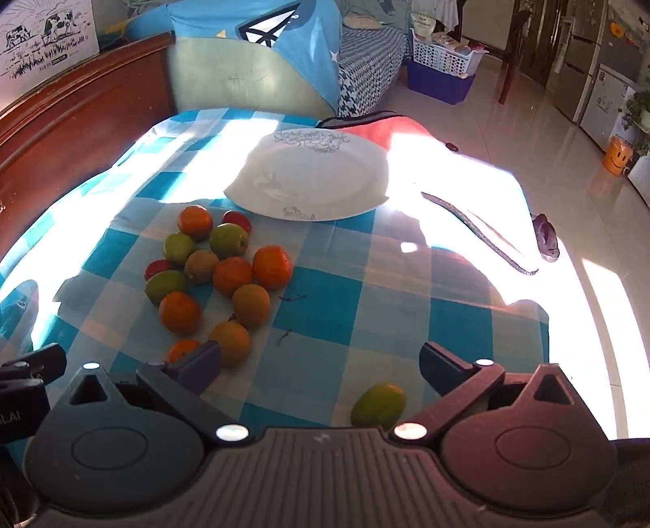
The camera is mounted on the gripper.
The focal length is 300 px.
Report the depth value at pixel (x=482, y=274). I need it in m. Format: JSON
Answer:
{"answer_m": 0.250}
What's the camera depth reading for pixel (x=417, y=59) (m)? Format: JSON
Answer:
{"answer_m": 1.383}
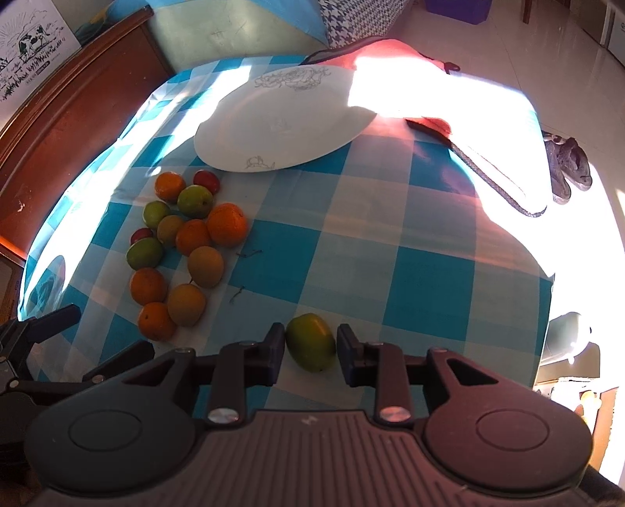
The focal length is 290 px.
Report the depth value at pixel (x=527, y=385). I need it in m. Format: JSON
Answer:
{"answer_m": 0.140}
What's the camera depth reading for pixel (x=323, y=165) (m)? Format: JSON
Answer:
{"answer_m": 0.243}
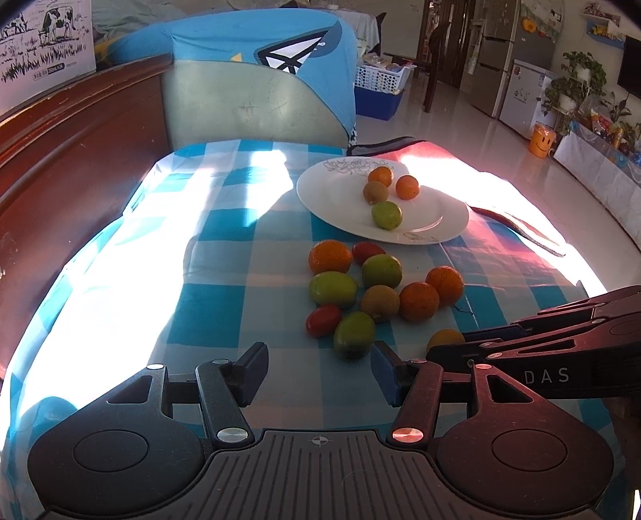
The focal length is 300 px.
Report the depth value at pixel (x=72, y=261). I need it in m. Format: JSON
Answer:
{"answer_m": 0.218}
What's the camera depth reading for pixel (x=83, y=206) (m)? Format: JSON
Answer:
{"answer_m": 0.235}
